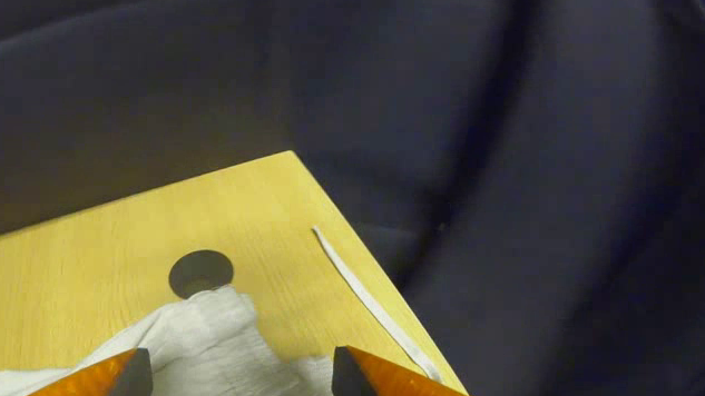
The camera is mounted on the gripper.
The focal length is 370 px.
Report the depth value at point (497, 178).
42.6 centimeters

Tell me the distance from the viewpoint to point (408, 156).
47.5 centimeters

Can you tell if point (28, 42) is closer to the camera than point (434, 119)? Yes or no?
yes

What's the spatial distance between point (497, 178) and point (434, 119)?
12.0 centimeters

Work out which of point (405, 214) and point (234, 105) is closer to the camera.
point (234, 105)

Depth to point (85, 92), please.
20.1 centimeters

